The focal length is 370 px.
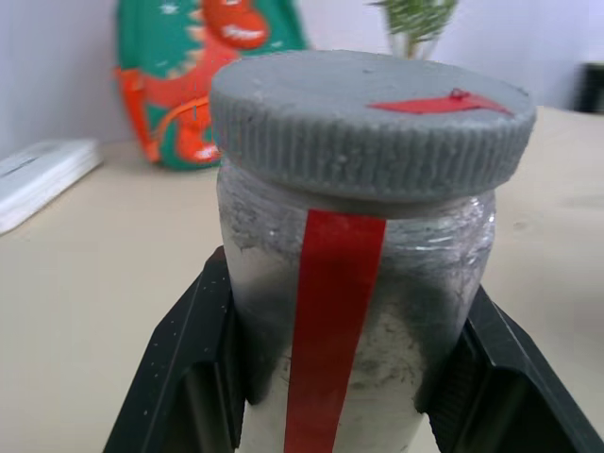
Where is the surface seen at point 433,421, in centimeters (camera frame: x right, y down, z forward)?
(2.6, 3.8, 7.2)

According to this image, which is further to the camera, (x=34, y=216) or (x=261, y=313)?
(x=34, y=216)

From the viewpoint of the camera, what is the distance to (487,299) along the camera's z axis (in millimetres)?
69

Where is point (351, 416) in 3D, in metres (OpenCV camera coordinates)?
(0.009, 0.034, 0.065)

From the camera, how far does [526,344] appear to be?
61 millimetres

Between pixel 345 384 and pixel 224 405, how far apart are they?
2.0 centimetres

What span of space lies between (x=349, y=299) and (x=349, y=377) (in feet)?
0.049

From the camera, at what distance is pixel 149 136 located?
0.445 meters

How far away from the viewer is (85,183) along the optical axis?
0.448 metres

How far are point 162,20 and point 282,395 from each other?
0.470m

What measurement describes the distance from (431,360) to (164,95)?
0.449 meters

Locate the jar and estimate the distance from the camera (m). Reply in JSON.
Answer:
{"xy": [415, 282], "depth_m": 0.054}

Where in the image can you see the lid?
(369, 113)

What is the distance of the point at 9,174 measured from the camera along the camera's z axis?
40.6cm

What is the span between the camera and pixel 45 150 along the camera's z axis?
1.540 feet

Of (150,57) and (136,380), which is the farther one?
(150,57)

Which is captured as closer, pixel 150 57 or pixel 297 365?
pixel 297 365

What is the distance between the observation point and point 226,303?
6.6 cm

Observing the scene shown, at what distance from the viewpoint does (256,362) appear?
0.219 ft
